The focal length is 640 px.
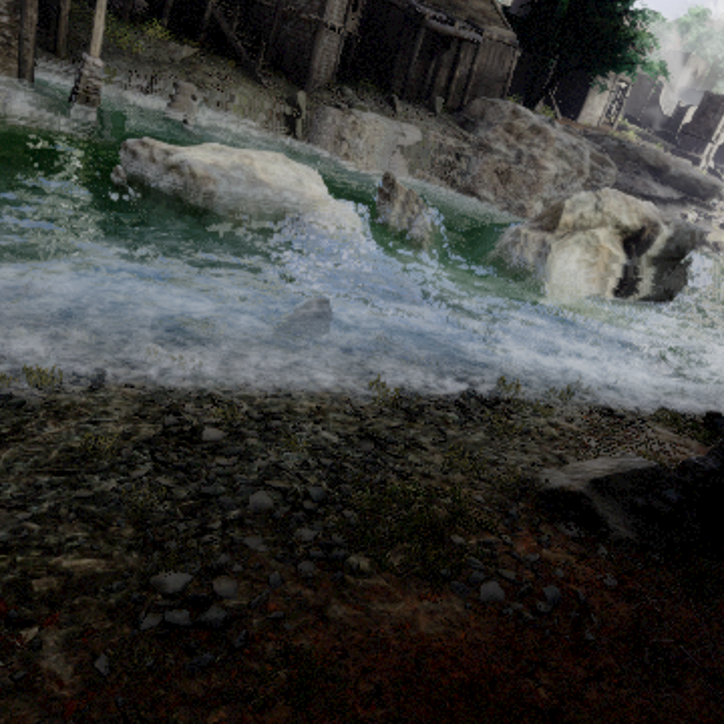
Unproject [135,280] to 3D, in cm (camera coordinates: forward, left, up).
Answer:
(1228, 426, 157)

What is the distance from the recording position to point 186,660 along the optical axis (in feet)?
12.2

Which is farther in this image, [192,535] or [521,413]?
[521,413]

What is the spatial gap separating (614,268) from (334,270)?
10195 millimetres

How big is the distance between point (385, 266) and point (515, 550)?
13526 mm

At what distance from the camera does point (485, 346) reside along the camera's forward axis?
42.3ft

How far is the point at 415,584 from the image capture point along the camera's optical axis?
471 cm

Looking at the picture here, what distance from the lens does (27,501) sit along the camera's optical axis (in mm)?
5062

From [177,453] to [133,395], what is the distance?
1550mm

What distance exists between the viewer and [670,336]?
59.8 ft

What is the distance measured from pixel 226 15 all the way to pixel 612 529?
34004 millimetres

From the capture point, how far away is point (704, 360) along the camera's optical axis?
1571 cm

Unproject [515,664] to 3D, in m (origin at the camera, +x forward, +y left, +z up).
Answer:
(4.03, -0.96, -1.86)

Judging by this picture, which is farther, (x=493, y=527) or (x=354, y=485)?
(x=354, y=485)

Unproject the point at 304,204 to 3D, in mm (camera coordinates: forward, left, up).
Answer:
(17467, 1545, 4354)

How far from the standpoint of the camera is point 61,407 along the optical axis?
6.81 meters

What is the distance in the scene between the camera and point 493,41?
140 feet

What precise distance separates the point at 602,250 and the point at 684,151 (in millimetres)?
45729

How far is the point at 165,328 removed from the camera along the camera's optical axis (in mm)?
10077

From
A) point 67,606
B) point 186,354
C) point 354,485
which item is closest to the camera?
point 67,606

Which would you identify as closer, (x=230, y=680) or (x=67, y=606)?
(x=230, y=680)

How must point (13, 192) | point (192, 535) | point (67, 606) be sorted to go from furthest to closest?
point (13, 192)
point (192, 535)
point (67, 606)

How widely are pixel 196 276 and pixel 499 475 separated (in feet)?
29.2
